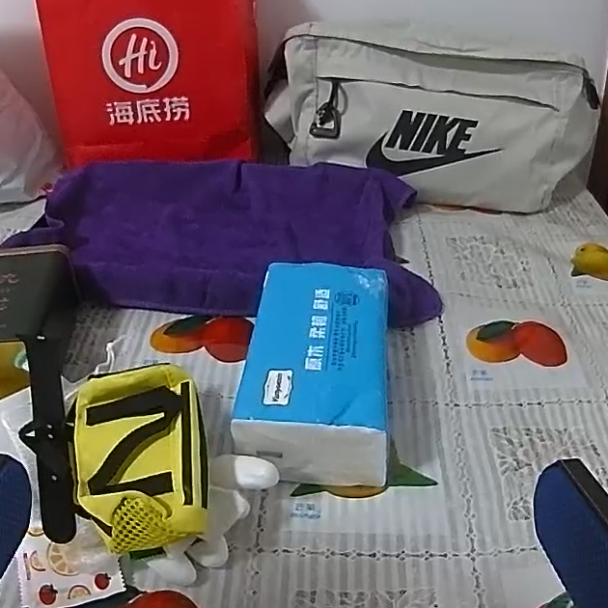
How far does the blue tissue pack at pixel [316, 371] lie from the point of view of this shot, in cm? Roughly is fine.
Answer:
roughly 35 centimeters
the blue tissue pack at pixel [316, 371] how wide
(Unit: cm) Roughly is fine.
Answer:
roughly 9 centimeters
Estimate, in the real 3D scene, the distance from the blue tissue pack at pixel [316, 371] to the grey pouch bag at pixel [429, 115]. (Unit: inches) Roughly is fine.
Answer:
roughly 14 inches
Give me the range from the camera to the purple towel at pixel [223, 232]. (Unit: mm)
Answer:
roughly 581 millimeters
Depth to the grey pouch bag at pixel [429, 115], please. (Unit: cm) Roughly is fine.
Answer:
roughly 58 centimeters
